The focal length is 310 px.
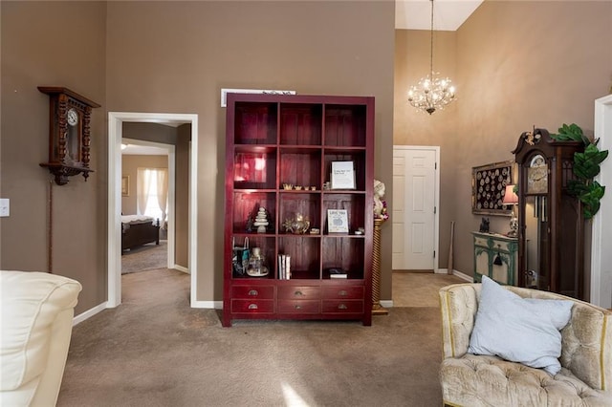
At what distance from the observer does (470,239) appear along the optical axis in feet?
16.6

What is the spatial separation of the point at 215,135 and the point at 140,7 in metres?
1.68

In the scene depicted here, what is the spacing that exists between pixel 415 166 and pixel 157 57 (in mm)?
4312

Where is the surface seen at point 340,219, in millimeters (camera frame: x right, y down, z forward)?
(376, 170, 3338)

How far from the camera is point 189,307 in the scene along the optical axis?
3635mm

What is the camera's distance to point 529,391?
137cm

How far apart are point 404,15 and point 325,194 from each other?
12.3 ft

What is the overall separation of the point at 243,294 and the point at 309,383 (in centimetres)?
119

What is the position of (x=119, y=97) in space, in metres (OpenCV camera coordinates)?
(-2.14, -1.21, 3.55)

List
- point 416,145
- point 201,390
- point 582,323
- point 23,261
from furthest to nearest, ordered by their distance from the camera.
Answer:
1. point 416,145
2. point 23,261
3. point 201,390
4. point 582,323

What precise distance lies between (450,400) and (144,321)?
2.93m

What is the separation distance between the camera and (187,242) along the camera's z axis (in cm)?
544

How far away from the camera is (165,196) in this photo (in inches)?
404

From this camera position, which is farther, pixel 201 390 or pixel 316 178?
pixel 316 178

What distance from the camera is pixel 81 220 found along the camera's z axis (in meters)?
3.22

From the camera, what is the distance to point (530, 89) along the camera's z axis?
12.5 ft

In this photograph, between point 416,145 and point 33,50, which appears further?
point 416,145

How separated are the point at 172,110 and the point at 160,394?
285 cm

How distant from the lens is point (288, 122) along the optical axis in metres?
3.46

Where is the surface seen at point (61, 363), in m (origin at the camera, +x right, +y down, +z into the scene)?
(-1.13, 0.74, 1.44)

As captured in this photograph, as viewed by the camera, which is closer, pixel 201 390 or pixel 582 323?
pixel 582 323

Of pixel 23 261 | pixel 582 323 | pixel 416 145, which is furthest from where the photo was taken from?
pixel 416 145

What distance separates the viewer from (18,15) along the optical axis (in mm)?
2443
